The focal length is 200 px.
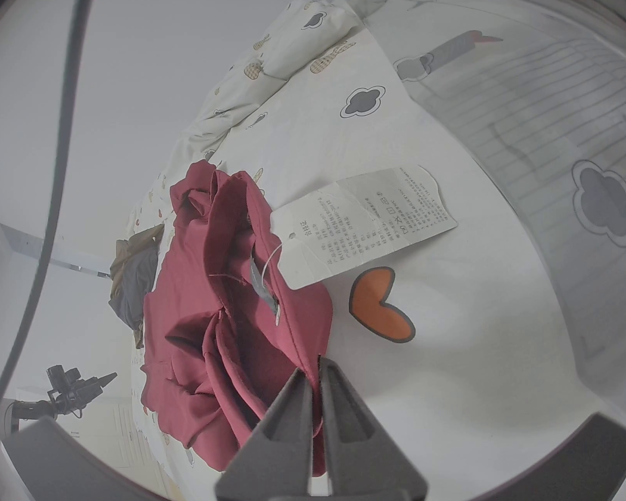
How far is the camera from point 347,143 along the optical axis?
160 millimetres

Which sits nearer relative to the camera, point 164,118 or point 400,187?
point 400,187

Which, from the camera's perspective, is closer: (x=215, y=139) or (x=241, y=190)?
(x=241, y=190)

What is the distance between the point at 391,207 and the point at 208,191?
0.318 m

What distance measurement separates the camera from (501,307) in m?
0.066

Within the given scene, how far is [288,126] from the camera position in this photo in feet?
0.785

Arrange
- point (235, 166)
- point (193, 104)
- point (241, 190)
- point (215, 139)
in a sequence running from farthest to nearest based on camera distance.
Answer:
point (193, 104), point (215, 139), point (235, 166), point (241, 190)

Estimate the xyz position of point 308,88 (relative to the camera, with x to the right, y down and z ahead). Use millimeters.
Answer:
(-7, -233, 244)

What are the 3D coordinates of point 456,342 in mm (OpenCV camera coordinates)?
(66, 42, 75)

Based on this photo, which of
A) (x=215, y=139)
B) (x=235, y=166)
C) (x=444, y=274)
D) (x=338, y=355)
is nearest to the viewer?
(x=444, y=274)

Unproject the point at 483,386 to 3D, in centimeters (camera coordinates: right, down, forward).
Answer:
(7.6, 5.9, 6.0)

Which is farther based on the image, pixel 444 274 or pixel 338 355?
pixel 338 355

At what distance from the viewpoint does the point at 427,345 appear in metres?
0.082

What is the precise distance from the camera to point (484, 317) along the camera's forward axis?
0.229ft

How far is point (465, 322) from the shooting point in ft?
0.245

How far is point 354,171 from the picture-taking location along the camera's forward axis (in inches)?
5.75

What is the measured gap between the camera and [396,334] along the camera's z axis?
93 millimetres

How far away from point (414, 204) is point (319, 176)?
0.093 m

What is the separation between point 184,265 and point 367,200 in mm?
311

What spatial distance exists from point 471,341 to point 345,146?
0.539 ft

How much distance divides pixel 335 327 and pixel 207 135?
55.1 centimetres

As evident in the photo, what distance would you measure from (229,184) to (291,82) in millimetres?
298

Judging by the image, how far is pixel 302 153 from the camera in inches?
7.76
